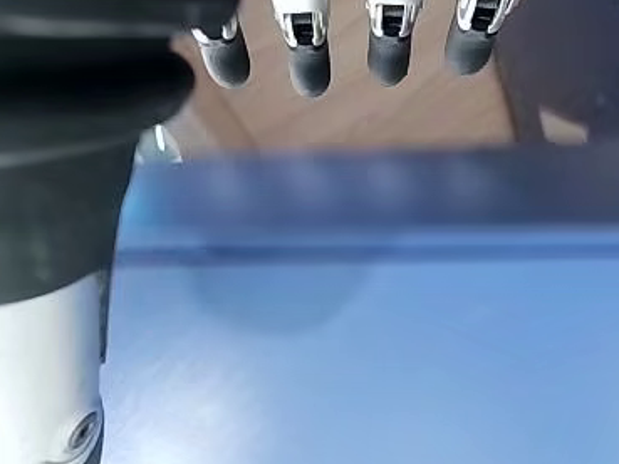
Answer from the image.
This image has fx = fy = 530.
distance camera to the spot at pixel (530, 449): 6.1 in
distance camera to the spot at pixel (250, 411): 5.8 in
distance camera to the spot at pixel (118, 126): 2.5 in
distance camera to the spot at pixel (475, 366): 5.5 in
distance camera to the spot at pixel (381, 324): 5.5 in
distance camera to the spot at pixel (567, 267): 4.8 in
